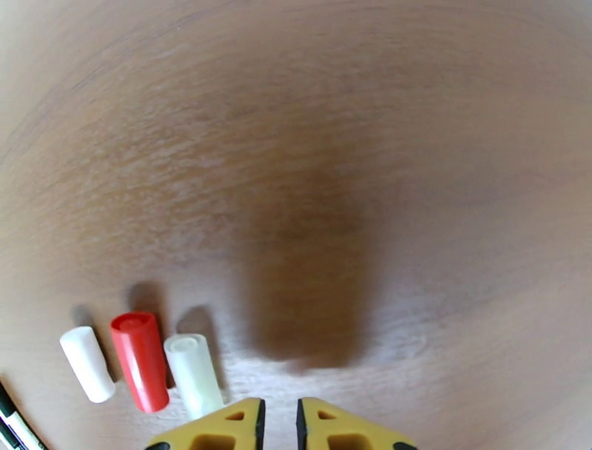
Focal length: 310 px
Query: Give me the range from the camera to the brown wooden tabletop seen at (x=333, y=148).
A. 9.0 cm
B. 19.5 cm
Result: A
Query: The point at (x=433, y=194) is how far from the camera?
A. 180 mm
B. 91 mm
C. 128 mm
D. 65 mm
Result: B
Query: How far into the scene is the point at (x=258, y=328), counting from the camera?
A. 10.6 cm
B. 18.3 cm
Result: A
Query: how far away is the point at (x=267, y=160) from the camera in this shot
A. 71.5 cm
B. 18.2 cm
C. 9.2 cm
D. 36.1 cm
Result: C
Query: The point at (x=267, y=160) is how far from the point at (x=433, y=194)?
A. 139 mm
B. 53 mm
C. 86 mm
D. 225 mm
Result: B
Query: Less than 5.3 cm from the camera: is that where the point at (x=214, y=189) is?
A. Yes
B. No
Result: B
